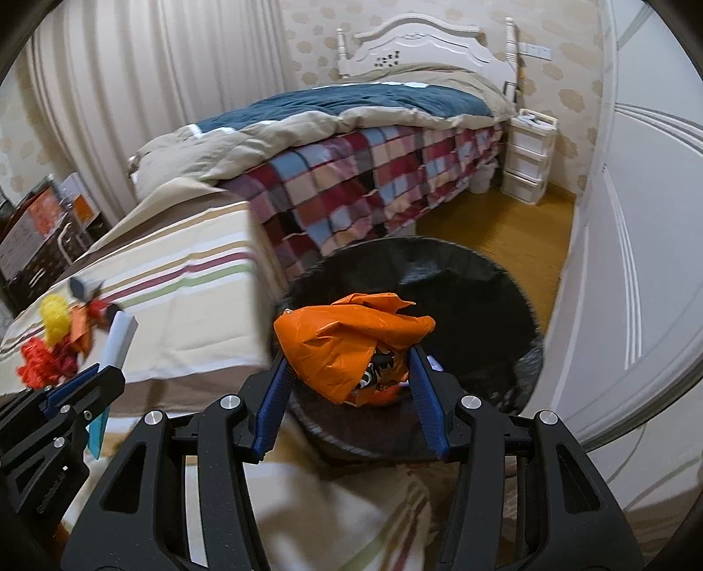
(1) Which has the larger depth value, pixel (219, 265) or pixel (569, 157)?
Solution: Pixel (569, 157).
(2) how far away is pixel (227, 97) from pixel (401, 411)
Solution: 232.7 cm.
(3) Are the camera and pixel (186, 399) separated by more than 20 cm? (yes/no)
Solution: No.
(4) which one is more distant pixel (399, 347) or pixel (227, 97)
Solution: Pixel (227, 97).
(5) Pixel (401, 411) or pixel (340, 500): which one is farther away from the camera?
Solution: Pixel (401, 411).
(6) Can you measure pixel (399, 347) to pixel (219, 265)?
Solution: 19.0 cm.
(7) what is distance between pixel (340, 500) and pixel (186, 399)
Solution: 16.5 cm.
